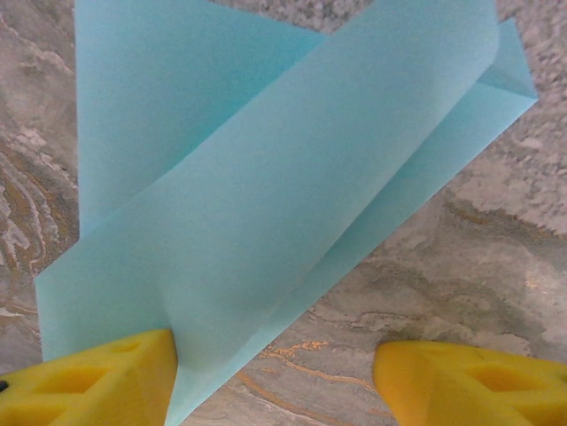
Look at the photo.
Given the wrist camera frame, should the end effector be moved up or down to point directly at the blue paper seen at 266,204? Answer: up
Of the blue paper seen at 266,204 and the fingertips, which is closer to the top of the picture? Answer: the blue paper seen at 266,204
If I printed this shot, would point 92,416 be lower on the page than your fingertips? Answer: yes
